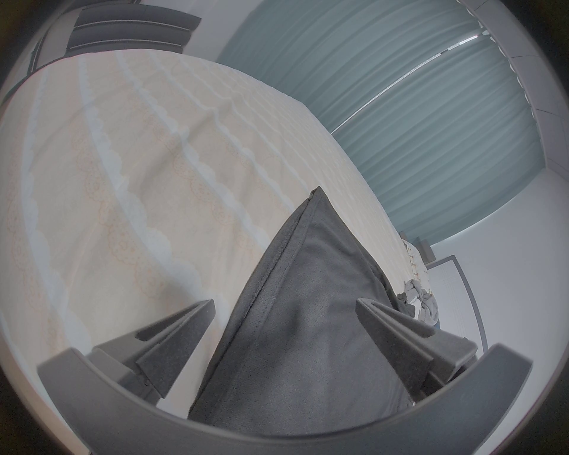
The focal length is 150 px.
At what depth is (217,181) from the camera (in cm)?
14.0

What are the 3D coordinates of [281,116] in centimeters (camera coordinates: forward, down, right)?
(39.8, -33.5, -0.6)

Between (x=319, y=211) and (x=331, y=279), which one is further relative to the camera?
(x=319, y=211)

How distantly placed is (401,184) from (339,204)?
1425mm

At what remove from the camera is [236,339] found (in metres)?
0.09

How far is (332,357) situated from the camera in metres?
0.13

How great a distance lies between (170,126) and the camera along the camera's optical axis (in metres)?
0.12

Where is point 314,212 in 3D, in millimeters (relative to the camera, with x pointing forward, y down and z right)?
(230, -24, 46)

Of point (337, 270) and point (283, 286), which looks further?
point (337, 270)

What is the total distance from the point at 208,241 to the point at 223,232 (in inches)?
0.65

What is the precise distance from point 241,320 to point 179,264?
5.9 cm

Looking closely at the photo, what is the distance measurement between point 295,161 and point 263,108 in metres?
0.20

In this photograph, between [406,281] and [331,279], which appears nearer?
[331,279]

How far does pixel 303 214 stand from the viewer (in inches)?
8.20

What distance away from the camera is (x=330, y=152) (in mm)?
606

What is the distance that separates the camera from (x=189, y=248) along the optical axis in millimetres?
99

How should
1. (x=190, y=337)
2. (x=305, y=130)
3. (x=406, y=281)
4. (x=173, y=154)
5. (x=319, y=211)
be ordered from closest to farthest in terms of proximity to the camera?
(x=190, y=337)
(x=173, y=154)
(x=319, y=211)
(x=305, y=130)
(x=406, y=281)

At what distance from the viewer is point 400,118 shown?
972mm

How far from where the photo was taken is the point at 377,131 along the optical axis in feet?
3.66

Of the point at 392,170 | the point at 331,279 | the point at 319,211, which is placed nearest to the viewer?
the point at 331,279

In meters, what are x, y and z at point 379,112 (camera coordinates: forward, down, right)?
(1.026, -1.033, 0.850)

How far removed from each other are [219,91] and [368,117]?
4.713ft

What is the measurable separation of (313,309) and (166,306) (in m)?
0.13
